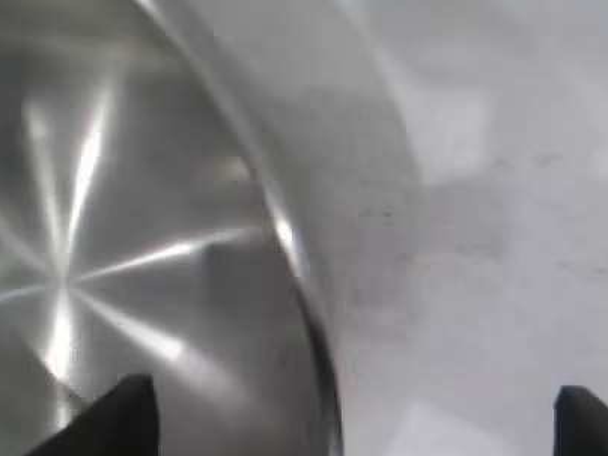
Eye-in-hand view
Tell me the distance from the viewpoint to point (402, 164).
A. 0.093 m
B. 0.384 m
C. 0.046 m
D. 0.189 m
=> D.
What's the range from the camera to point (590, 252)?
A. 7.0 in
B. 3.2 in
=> A.
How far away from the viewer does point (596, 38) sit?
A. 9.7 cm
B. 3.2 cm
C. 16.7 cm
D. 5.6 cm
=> C.
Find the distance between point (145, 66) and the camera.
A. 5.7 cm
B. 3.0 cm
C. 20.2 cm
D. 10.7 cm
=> C.
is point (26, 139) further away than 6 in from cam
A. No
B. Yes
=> B.
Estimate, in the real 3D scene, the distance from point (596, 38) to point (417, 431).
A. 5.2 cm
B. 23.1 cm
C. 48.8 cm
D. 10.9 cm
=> D.
